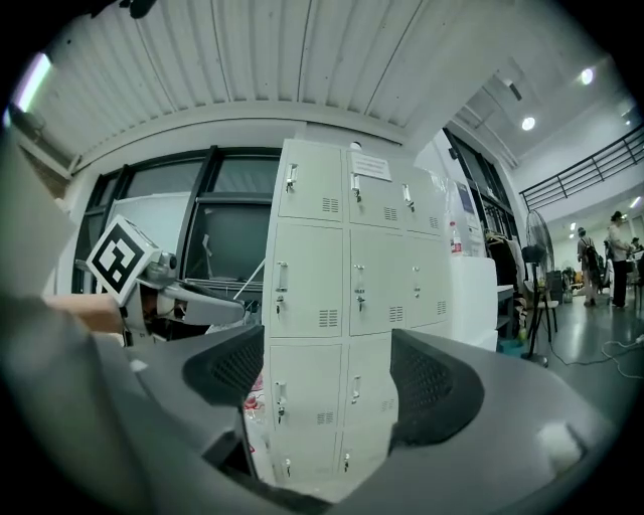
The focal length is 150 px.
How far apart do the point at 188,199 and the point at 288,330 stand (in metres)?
1.694

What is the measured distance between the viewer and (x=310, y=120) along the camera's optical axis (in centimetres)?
122.5

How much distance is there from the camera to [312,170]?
0.635 meters

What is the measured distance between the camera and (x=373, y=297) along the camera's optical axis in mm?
574

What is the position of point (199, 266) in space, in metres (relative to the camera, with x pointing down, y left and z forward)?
(0.107, 1.248, 1.268)

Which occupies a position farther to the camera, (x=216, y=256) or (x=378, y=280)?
(x=216, y=256)

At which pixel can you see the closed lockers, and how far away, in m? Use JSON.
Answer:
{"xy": [347, 252], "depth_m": 0.589}

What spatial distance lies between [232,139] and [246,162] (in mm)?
303

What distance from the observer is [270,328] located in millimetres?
484

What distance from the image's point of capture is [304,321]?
0.511 m

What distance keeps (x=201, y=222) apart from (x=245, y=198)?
519 mm

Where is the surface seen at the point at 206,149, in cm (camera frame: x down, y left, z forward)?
(-123.9, 137.3, 128.9)

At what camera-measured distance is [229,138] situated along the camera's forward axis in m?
1.248

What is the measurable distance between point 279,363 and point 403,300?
550mm

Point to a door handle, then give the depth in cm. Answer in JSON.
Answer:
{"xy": [283, 275], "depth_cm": 52.8}

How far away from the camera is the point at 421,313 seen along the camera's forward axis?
601 millimetres

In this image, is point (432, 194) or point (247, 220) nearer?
point (432, 194)

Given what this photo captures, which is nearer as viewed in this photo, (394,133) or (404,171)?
(404,171)

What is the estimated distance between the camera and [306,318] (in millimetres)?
514
